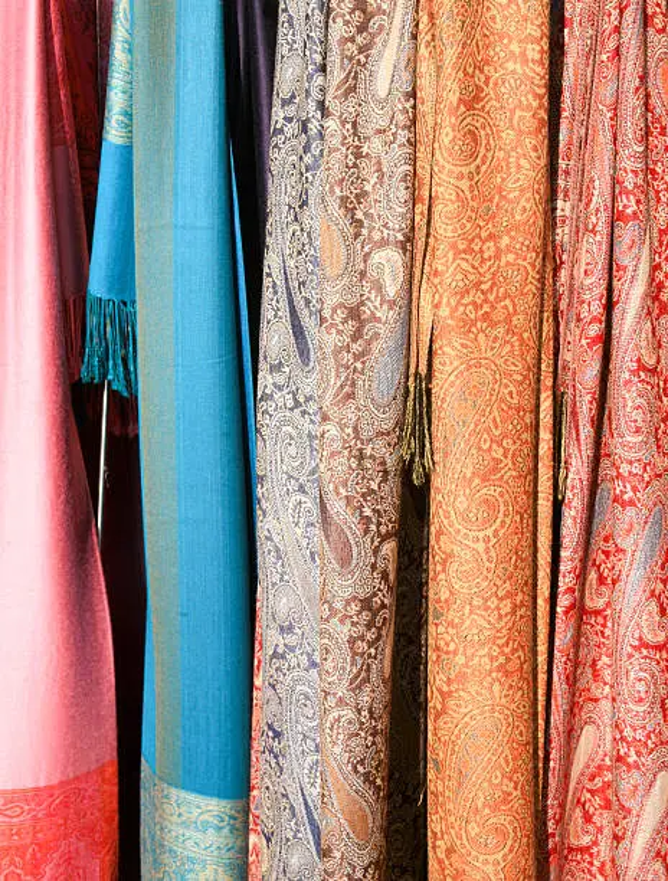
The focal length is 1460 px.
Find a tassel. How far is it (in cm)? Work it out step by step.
Position in the image: (418, 431)
Edges: (416, 372), (419, 485)
Size in the image = √((419 − 416)² + (485 − 372)²) = 113 px
Actual size ≈ 9.5 cm
Depth = focal length × actual size / size in the image = 1460 × 9.5 / 113 = 122.7 cm
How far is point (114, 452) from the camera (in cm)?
155.7
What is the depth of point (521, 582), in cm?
118.9
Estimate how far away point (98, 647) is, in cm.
145.3
